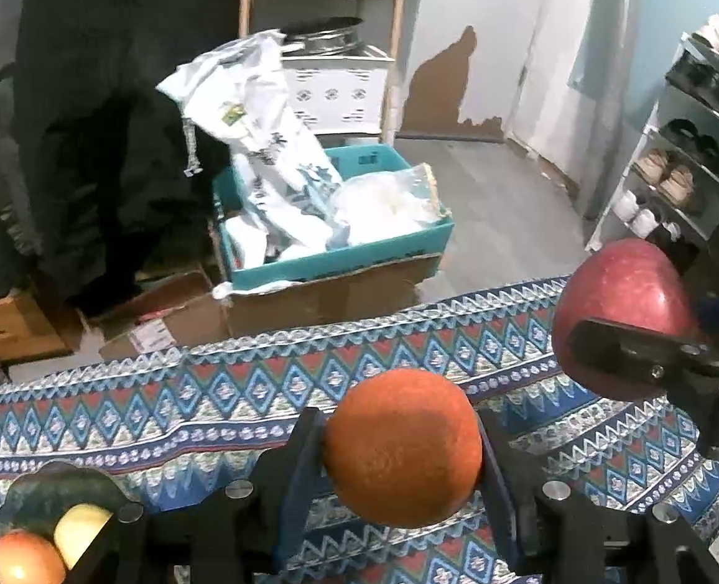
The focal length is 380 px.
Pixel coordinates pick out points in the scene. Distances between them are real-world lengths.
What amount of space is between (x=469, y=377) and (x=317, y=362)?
160 millimetres

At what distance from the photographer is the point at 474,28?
1.309 metres

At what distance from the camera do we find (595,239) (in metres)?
1.170

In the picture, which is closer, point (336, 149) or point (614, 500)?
point (614, 500)

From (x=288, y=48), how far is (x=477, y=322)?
0.649m

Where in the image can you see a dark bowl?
(23, 496)

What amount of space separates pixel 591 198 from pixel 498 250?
22.78 inches

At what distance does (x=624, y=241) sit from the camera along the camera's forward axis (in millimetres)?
130

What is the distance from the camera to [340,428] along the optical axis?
9.7cm

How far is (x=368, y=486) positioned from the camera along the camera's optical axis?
0.087 metres

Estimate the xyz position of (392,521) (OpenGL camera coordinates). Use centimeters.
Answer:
(0.8, -6.2, -8.9)

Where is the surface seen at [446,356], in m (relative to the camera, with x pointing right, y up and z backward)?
(0.091, -0.067, -0.389)

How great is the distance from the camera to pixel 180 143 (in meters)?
0.475

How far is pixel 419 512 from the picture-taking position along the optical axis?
0.086 m

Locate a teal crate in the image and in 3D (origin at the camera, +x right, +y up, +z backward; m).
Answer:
(334,260), at (-0.034, 0.044, -0.525)

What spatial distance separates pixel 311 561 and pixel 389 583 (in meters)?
0.065

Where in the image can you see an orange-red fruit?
(27, 568)

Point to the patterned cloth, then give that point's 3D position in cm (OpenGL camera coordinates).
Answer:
(198,415), at (-14.3, -10.4, -29.9)

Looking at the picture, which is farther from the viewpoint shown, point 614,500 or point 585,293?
point 614,500

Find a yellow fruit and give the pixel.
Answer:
[79, 530]

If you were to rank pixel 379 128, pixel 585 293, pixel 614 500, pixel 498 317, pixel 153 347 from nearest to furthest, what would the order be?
pixel 585 293
pixel 614 500
pixel 498 317
pixel 153 347
pixel 379 128

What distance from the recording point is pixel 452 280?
1.022 meters

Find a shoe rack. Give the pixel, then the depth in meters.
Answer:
[684, 160], 0.768 meters
